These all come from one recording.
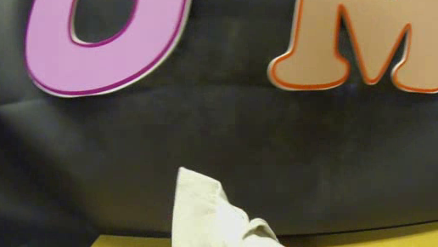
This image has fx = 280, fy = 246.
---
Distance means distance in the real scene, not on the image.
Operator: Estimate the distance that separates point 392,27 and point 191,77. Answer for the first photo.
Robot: 279 millimetres
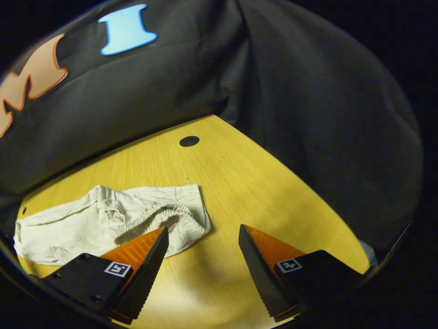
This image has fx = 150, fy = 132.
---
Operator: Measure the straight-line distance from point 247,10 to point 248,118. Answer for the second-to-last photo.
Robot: 162 millimetres
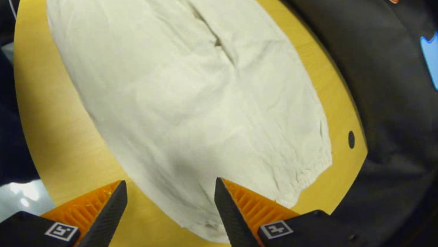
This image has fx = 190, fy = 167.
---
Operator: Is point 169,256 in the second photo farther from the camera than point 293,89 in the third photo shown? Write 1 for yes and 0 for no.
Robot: 0
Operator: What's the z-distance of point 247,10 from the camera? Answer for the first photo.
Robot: 317 millimetres
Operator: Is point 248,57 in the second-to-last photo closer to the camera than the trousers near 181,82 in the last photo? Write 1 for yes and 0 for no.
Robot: 0
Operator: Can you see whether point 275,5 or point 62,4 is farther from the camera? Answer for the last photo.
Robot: point 275,5
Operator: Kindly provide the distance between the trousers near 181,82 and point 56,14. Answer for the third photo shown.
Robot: 241 millimetres
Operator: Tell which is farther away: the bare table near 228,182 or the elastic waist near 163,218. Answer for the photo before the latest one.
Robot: the bare table
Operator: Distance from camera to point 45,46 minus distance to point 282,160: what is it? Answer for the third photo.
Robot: -121 millimetres
